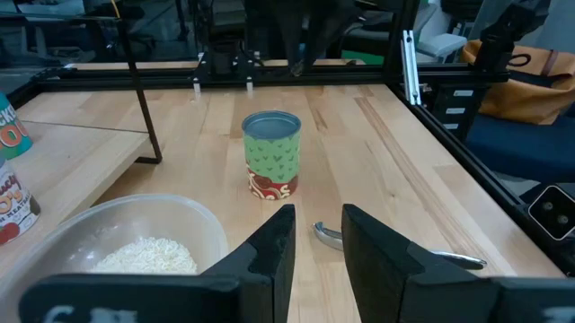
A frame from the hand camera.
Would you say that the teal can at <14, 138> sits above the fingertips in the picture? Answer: Yes.
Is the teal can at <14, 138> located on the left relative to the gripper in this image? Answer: Yes.
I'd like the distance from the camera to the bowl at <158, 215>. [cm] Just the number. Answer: 27.4
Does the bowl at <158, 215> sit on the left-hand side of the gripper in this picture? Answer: Yes.
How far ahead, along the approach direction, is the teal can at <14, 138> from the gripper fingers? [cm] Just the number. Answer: 21.3
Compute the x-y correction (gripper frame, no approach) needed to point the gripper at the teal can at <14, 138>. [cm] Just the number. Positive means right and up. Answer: -31.7, -2.6
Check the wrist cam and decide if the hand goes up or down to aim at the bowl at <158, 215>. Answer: down
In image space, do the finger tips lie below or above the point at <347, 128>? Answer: Below.
